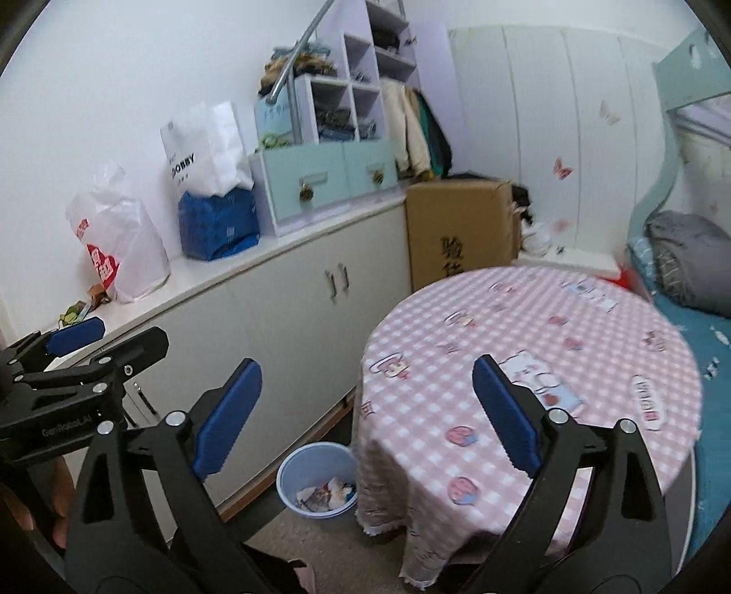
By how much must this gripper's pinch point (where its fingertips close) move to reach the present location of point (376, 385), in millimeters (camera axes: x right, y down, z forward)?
(11, 97, 215)

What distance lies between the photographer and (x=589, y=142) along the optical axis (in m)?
1.126

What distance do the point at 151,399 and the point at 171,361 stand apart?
0.121 meters

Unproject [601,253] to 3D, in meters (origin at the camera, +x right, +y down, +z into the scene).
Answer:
(1.483, -0.178, 1.322)

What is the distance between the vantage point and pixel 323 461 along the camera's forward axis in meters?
0.742

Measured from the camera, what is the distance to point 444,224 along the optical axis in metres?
1.202

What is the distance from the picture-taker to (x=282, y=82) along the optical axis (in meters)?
0.803

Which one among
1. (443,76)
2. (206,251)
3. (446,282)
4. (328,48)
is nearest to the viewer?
(446,282)

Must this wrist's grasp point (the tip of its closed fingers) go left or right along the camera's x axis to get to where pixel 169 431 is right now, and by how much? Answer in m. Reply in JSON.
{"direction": "left", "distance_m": 0.060}

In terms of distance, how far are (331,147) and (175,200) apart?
2.156ft

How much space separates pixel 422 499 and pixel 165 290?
0.731 m

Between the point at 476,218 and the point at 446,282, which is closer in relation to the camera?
the point at 446,282

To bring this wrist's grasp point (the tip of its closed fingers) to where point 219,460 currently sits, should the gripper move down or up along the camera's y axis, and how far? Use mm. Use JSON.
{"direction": "down", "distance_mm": 23}

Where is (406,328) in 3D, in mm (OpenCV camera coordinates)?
(65, 77, 456)

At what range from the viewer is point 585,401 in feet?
0.782

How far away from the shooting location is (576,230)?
140.3 centimetres

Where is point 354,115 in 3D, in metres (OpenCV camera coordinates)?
(-0.058, -0.741, 1.103)

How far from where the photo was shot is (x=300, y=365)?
922mm

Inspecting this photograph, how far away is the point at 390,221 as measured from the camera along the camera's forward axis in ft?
4.046

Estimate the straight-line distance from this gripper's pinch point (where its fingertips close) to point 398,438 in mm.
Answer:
189

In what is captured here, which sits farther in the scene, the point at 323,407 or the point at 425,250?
the point at 425,250

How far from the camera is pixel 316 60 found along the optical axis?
2.906 ft

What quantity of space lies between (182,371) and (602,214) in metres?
2.130

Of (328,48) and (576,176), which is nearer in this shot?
(328,48)

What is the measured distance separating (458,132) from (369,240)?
104.4 cm

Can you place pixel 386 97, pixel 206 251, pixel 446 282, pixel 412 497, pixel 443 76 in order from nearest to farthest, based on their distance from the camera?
pixel 412 497 < pixel 446 282 < pixel 206 251 < pixel 386 97 < pixel 443 76

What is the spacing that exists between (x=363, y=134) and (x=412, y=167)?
0.309 metres
